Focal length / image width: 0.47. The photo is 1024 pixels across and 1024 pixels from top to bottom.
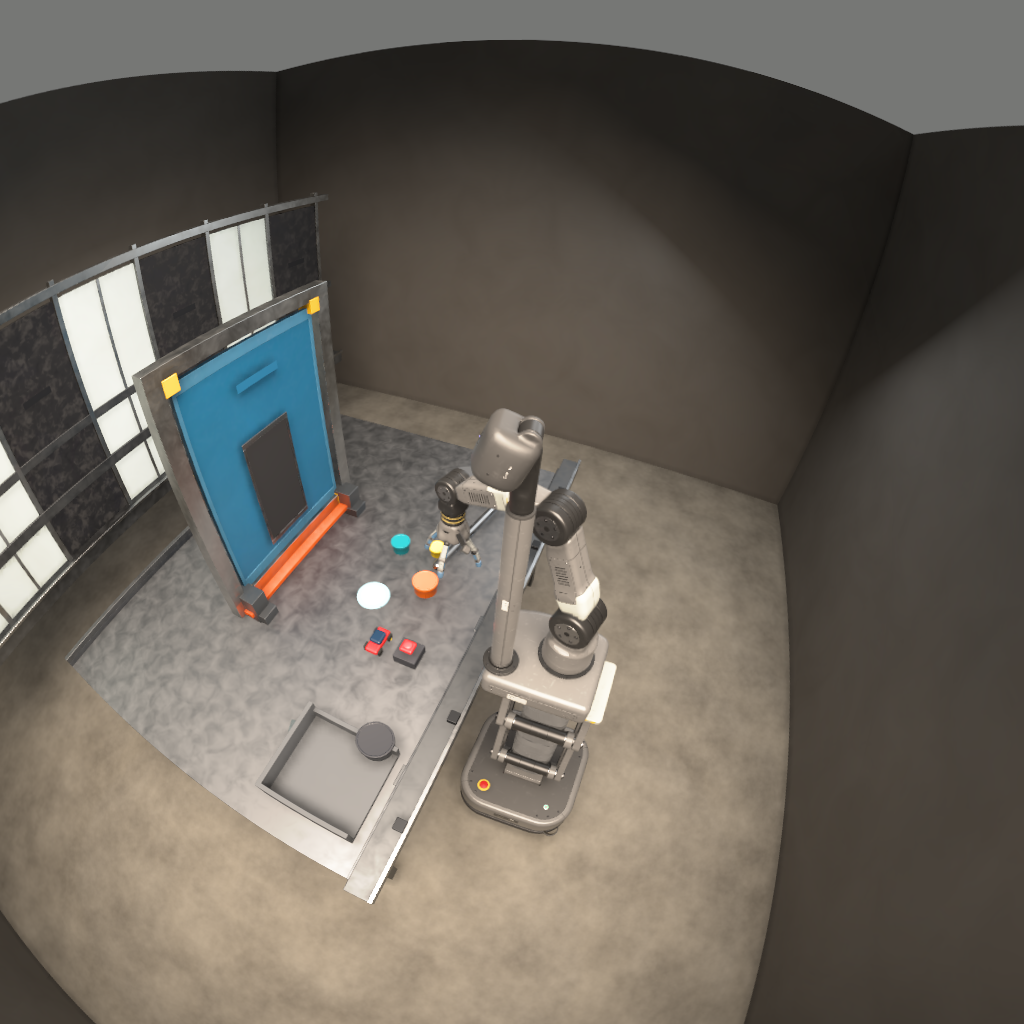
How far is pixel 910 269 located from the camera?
1.772 meters

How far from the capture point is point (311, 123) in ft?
9.013

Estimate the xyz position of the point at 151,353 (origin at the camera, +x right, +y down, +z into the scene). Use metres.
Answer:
(-1.630, -0.716, 1.686)

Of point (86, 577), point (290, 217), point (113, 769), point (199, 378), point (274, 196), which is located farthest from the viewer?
point (274, 196)

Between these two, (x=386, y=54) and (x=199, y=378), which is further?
(x=386, y=54)

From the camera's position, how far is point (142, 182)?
2.023 m

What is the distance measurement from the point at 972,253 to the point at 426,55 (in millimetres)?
3429

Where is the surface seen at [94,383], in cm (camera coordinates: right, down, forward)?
(-173.8, -53.5, 143.9)

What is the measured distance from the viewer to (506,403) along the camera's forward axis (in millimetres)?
3887

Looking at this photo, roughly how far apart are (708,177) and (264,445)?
2.855 metres

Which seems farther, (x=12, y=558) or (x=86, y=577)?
(x=86, y=577)

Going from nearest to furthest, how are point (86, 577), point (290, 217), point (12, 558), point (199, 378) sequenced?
point (199, 378), point (12, 558), point (290, 217), point (86, 577)

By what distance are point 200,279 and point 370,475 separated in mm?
1311

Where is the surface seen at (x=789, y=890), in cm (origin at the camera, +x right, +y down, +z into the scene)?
(118.1, 161.2, 137.4)

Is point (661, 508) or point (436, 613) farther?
point (661, 508)

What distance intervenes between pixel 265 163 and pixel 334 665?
13.106ft

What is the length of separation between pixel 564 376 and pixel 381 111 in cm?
251.3

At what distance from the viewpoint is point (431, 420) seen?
3.958m

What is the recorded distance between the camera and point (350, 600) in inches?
65.70

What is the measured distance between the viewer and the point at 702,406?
3299mm

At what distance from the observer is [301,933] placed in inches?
49.83

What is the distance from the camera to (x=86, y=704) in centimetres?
175.8

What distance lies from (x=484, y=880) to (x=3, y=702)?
115.74 inches
